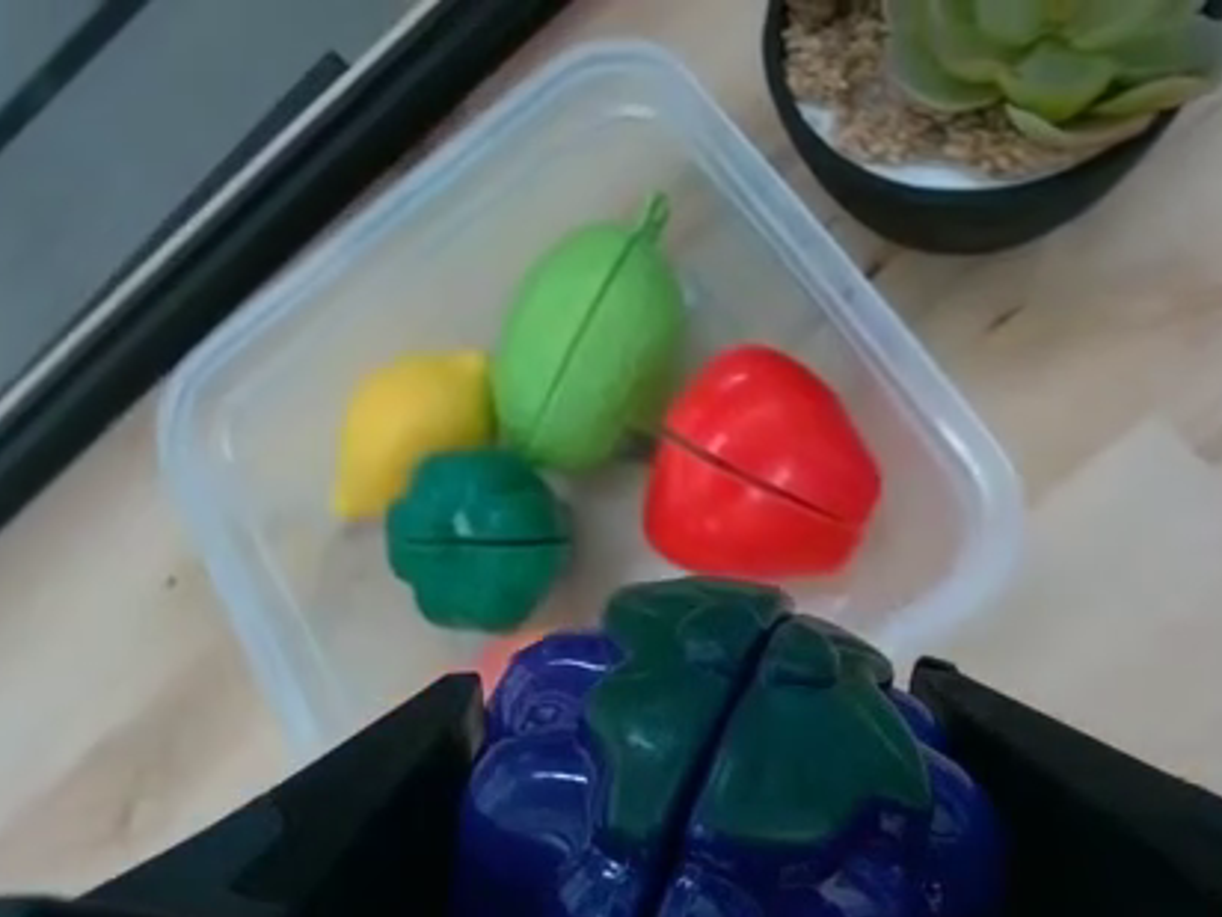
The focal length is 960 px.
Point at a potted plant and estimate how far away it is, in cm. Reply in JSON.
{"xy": [992, 108], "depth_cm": 21.3}
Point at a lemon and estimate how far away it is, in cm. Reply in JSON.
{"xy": [410, 431], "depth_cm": 26.9}
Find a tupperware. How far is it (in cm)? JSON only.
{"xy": [250, 550], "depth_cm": 25.1}
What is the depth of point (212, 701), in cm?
31.9
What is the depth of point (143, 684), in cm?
32.9
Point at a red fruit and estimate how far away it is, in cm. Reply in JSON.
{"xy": [763, 470], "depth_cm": 22.2}
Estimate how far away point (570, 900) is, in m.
0.07
